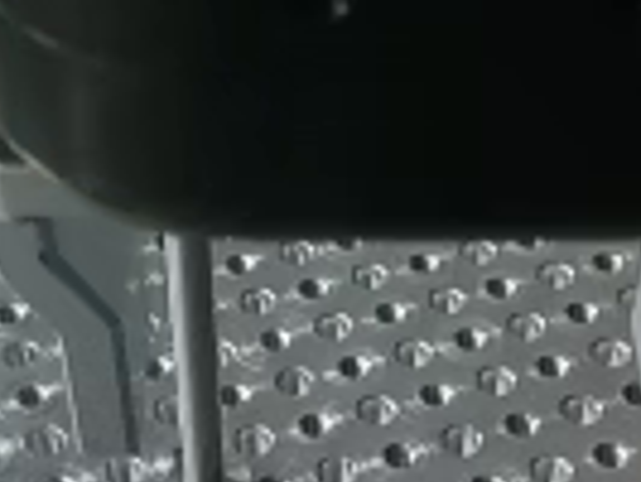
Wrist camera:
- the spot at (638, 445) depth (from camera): 31 cm
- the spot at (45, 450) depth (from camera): 31 cm
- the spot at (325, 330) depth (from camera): 34 cm
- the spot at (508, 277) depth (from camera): 35 cm
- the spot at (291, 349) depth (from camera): 34 cm
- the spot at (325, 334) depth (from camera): 34 cm
